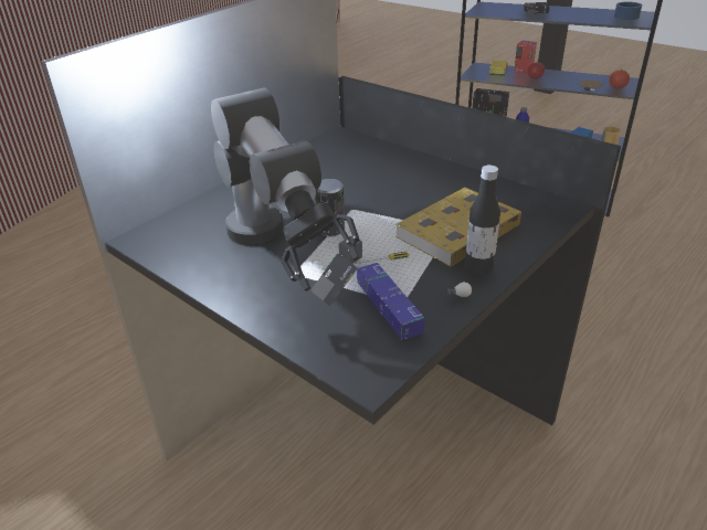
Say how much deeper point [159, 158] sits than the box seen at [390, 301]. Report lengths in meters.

0.30

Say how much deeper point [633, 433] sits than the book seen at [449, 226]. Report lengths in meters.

0.58

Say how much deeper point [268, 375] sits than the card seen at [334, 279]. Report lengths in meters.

1.05

